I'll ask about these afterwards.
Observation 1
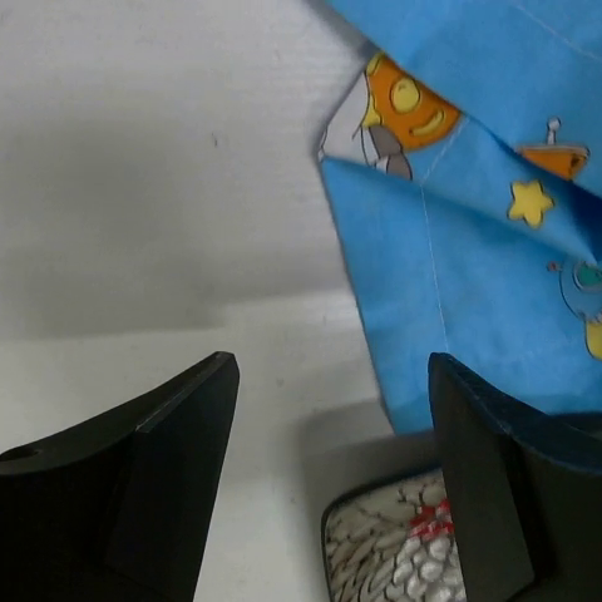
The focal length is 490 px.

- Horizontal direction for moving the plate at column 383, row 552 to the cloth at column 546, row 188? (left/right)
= right
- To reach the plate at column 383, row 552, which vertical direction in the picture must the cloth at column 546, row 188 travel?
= down
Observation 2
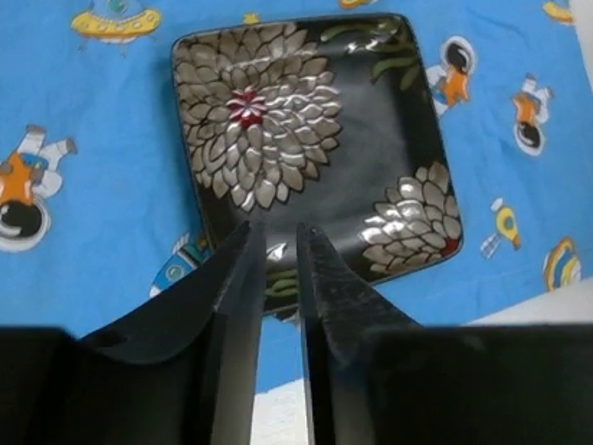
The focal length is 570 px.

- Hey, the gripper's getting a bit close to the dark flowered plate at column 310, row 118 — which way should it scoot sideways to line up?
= right
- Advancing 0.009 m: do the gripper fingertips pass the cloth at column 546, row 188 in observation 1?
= no
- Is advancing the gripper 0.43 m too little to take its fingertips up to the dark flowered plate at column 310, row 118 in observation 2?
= no
